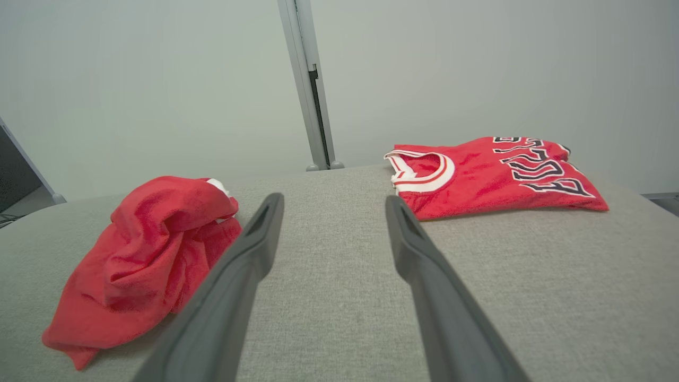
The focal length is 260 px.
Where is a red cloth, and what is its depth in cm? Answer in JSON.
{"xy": [133, 283], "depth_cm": 16.4}
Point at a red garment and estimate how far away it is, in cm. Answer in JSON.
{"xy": [491, 174], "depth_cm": 29.1}
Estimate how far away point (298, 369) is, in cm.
17.0
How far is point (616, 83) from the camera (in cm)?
55.4
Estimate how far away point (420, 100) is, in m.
0.62
